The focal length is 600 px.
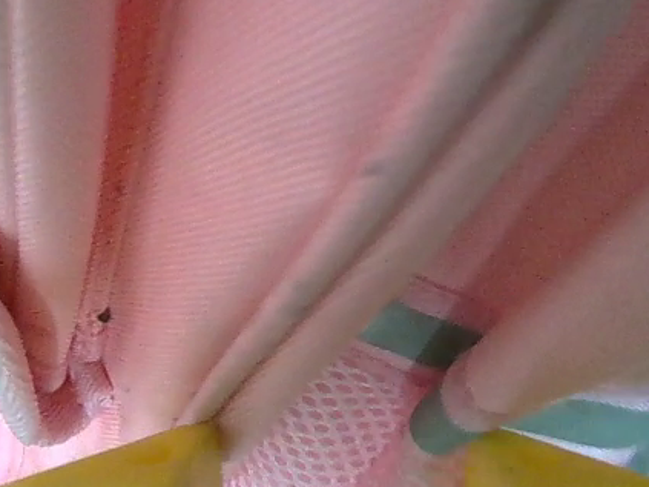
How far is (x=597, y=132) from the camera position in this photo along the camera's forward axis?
0.222 feet

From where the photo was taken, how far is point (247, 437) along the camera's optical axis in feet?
0.30

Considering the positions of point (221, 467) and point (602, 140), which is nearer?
point (602, 140)

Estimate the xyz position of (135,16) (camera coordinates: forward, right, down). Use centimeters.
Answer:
(8.0, -2.5, -3.1)

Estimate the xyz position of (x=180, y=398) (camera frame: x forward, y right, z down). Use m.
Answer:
(0.101, -0.024, 0.026)

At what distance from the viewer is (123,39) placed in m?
0.08

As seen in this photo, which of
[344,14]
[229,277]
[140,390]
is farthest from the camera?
[140,390]

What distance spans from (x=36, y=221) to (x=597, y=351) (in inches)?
3.19

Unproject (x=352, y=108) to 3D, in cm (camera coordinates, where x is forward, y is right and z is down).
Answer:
(6.9, 0.3, -1.6)

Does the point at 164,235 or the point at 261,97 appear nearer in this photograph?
the point at 261,97

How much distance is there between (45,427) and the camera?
111mm

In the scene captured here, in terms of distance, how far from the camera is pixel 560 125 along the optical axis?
68 mm

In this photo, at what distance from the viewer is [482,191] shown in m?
0.07

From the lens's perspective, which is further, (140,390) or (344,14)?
(140,390)

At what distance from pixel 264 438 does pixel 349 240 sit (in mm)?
40

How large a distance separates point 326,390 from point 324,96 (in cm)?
4.8

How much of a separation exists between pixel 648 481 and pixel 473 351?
2.6 cm

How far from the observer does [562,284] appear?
0.07 meters

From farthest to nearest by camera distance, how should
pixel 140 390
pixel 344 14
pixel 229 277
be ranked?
1. pixel 140 390
2. pixel 229 277
3. pixel 344 14

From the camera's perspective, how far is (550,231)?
7.6 cm

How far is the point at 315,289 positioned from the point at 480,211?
24mm

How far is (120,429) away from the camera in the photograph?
11.7 centimetres

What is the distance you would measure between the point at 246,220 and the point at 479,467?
0.159 feet
